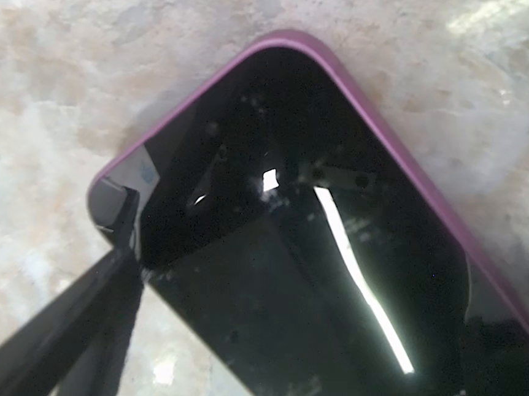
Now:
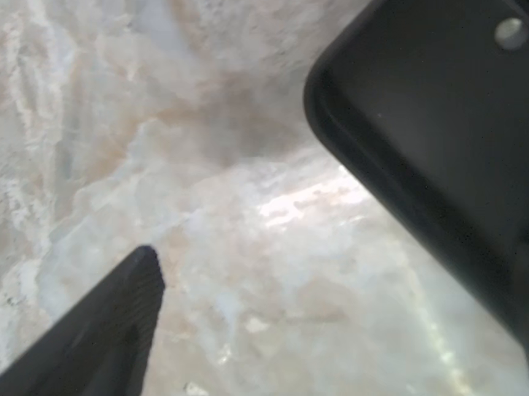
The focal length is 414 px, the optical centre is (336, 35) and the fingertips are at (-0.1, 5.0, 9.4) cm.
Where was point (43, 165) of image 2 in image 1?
out of view
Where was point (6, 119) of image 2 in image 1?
out of view
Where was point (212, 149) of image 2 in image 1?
[2, 95]
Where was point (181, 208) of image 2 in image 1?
out of view
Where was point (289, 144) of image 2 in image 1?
[77, 85]
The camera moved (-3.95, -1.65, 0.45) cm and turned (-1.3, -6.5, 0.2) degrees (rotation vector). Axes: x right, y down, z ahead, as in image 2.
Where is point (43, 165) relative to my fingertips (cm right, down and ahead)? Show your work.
Same point in image 1: out of view, so can't triangulate
Depth ≈ 12.7 cm
Right of the camera ≈ -9.0 cm
Down from the camera ≈ 3.7 cm
From the fingertips = (right, down, depth) - fingertips = (-9.0, 3.7, 12.7) - (-0.1, 5.0, 9.4) = (-8.9, -1.3, 3.3) cm
Is that point where the fingertips would close? no
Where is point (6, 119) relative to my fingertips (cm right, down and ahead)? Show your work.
Same point in image 1: out of view, so can't triangulate
Depth ≈ 12.5 cm
Right of the camera = (x - centre x) · depth / focal length = (6 - 336) · 12.5 / 414 = -10.0 cm
Down from the camera = (y - centre y) · depth / focal length = (119 - 35) · 12.5 / 414 = 2.5 cm
From the fingertips = (right, down, depth) - fingertips = (-10.0, 2.5, 12.5) - (-0.1, 5.0, 9.4) = (-9.9, -2.5, 3.1) cm
Is that point where the fingertips would close? no
